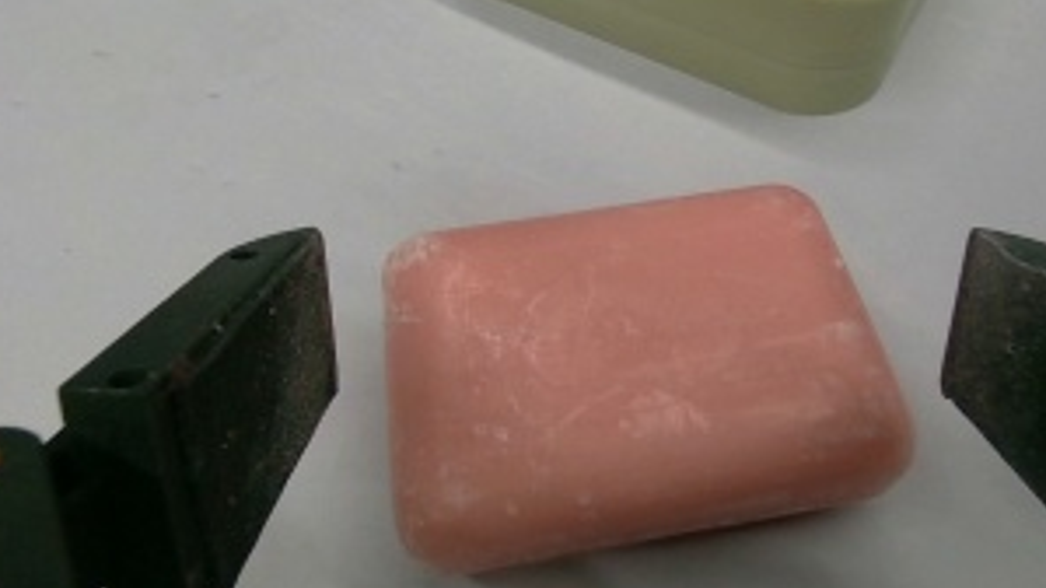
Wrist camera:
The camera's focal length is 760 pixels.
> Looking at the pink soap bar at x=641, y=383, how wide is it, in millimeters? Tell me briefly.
To grasp the pink soap bar at x=641, y=383, the gripper must open about 52 mm.
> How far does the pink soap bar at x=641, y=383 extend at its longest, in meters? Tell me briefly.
The real-world length of the pink soap bar at x=641, y=383 comes to approximately 0.074 m.
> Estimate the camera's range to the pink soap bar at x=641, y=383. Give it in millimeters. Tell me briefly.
The pink soap bar at x=641, y=383 is at a depth of 111 mm.
